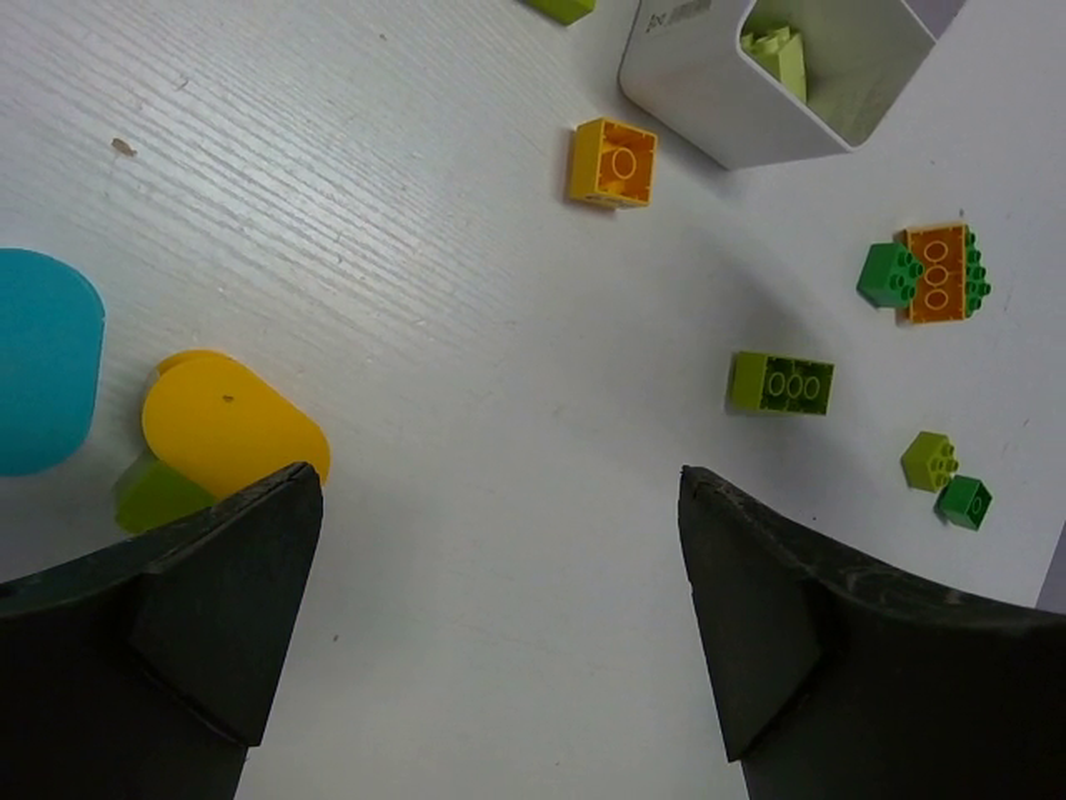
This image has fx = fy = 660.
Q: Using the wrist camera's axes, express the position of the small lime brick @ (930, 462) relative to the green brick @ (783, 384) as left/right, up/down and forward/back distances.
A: Right by 0.151 m / down by 0.054 m / forward by 0.105 m
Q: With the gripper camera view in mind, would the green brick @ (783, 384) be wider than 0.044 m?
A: No
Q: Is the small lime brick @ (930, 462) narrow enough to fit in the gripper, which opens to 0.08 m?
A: Yes
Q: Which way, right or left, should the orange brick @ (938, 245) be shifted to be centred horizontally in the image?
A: Left
